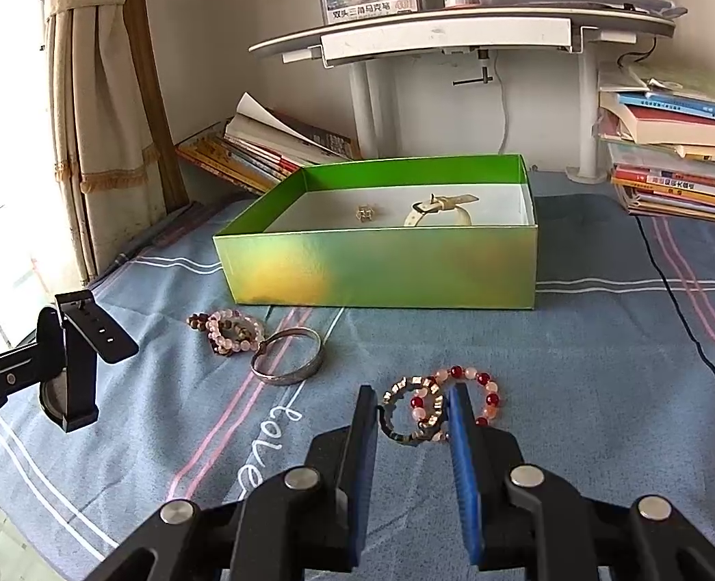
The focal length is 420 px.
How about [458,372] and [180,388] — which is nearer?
[458,372]

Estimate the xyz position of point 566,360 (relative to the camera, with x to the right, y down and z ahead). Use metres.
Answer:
(0.142, 0.049, 0.262)

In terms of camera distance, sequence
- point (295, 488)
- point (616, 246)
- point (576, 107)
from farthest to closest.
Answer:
point (576, 107) → point (616, 246) → point (295, 488)

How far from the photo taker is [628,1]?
0.932ft

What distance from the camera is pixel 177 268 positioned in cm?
50.3

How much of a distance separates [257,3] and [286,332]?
63.6cm

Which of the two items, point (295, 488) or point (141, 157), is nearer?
point (295, 488)

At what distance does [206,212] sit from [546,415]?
0.61m

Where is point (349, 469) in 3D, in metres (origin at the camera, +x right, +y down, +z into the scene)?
(-0.002, 0.035, 0.078)

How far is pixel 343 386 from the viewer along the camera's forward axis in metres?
0.28

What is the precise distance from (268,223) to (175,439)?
0.26m

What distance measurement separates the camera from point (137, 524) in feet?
0.67

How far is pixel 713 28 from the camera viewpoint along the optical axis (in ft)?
1.26

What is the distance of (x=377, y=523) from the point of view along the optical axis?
0.630ft

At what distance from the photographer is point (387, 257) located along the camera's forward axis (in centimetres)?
32.4

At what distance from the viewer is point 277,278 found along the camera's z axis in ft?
1.21

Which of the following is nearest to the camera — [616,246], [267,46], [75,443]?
[75,443]

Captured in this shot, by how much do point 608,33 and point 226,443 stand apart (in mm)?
479

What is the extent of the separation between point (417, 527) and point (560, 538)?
155 millimetres

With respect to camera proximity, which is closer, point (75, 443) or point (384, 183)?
point (75, 443)

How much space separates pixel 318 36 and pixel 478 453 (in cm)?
43.2

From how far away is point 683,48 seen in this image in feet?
1.40

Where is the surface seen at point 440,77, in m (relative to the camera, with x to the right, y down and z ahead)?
(0.125, -0.346, 0.614)
